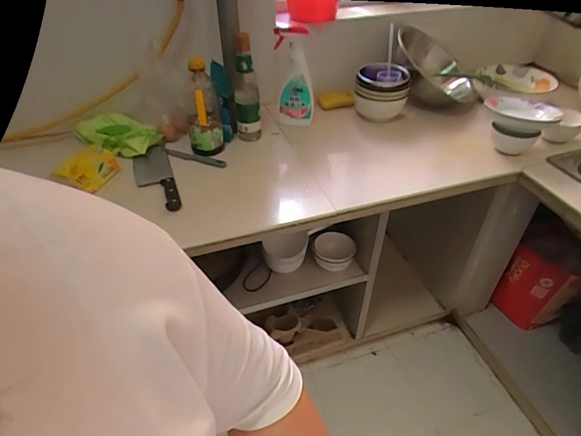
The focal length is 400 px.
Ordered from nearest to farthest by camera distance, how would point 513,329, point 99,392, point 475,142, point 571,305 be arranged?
point 99,392 < point 475,142 < point 571,305 < point 513,329

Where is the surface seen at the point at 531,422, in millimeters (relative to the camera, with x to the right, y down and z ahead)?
(777, 659, 1273)

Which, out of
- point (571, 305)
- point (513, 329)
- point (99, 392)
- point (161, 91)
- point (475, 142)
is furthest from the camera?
point (513, 329)

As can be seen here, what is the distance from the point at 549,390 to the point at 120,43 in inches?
65.77

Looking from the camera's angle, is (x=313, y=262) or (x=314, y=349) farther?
(x=314, y=349)

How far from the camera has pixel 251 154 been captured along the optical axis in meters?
1.078

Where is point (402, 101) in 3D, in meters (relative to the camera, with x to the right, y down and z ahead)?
(0.329, -0.340, 1.156)

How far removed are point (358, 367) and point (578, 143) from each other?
3.158ft

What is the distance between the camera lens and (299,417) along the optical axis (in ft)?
1.127

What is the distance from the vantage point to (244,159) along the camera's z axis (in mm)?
1084

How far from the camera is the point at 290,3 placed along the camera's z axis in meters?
1.018

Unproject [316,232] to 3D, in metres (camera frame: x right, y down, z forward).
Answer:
(0.076, 0.041, 1.155)

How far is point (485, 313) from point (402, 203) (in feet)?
2.569

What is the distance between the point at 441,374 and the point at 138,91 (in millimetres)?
1343

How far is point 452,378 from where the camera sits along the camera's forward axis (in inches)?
55.05

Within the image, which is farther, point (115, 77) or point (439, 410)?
point (439, 410)

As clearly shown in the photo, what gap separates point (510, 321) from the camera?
1.415 metres

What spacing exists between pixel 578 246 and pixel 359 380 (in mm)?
794

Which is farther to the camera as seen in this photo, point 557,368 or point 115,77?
point 557,368

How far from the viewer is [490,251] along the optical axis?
4.332 ft

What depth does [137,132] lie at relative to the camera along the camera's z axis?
994mm

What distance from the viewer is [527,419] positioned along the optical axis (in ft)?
4.214

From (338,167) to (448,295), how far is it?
64.1cm
